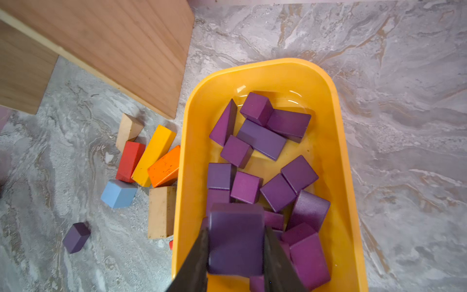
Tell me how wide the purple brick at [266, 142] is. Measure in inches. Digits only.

1.2

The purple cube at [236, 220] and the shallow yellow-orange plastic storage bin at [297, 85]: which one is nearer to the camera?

purple cube

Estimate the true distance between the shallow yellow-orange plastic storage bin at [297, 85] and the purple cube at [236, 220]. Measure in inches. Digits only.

6.7

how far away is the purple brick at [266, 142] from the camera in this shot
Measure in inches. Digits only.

8.3

